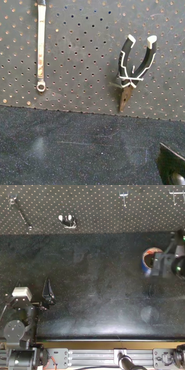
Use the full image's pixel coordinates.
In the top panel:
- Move the jaws to point at the wrench located at (41,46): how far each way (cm)? Reply in plain English.
- 7.4 cm left and 1.2 cm up to line up with the wrench located at (41,46).
- How much approach distance remains between the fingertips and the wrench located at (41,46) (cm)? Tell me briefly.
- Estimated 24.6 cm.
